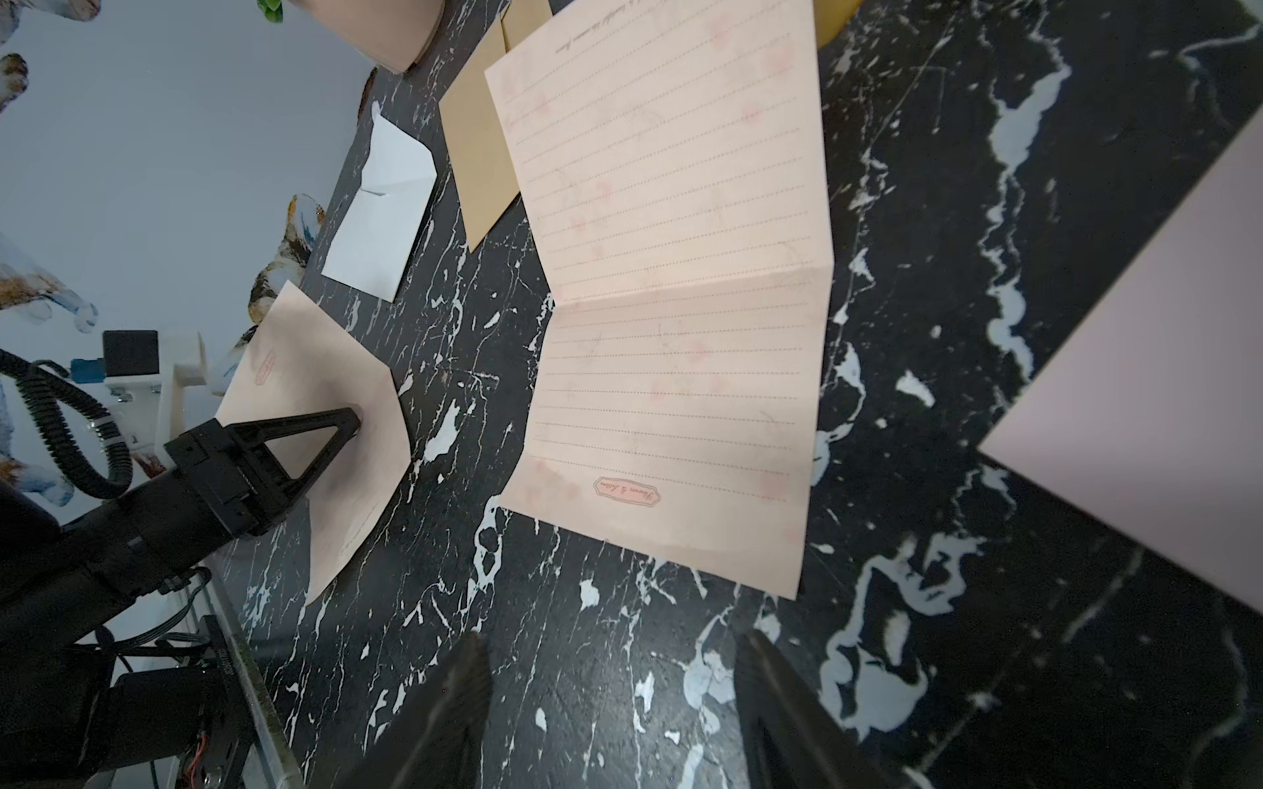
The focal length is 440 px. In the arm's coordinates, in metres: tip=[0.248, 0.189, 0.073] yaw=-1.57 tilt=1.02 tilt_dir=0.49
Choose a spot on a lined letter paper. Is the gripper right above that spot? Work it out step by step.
Lined letter paper: at (660, 100)
Spot straight below the gripper: (736, 632)
Gap right in the picture ≈ 0.009 m, after correcting for the viewing angle (in raw pixels, the point is left of the landing spot)
Gap up in the picture ≈ 0.167 m
Picture right, in the arm's axes = (cos(yaw), sin(yaw)) = (cos(-1.57), sin(-1.57)) = (0.001, -1.000)
Picture up, in the arm's axes = (-sin(yaw), cos(yaw)) = (1.000, 0.001)
Move = gap right × picture right + gap up × picture up = 0.009 × (0.001, -1.000) + 0.167 × (1.000, 0.001) = (0.167, -0.009) m
New position = tip + move = (0.248, 0.189) + (0.167, -0.009) = (0.415, 0.180) m
Length of the move = √(0.167² + (-0.009)²) = 0.167 m
Lined up (within 0.02 m)? 0.167 ≥ 0.02, so no
